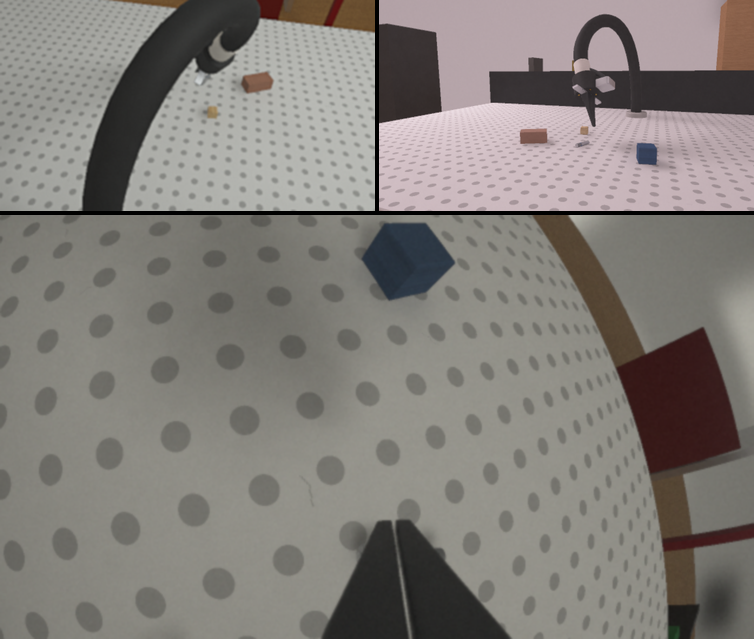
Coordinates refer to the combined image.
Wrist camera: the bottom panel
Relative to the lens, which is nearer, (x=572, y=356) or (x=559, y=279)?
(x=572, y=356)

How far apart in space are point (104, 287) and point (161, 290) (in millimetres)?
35

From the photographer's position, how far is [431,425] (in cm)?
18.3

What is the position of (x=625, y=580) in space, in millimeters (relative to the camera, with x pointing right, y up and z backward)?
(256, -159, -247)

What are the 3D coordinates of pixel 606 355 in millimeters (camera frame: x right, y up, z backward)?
(292, 91, -343)

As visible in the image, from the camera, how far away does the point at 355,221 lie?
20.6 cm

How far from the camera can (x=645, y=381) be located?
1.28 metres

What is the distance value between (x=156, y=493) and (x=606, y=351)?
0.47m

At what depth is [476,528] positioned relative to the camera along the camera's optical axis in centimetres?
17.8

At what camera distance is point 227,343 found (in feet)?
0.47

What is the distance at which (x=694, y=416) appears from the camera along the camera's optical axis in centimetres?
107.6

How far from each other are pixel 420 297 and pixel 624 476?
28.7 cm

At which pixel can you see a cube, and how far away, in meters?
(406,259), 0.168 meters

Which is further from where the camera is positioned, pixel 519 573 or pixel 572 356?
pixel 572 356

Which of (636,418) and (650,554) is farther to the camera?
(636,418)

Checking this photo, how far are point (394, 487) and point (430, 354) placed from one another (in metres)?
0.09

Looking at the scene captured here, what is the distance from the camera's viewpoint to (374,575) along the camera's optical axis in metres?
0.07

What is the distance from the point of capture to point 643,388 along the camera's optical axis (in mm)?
1303
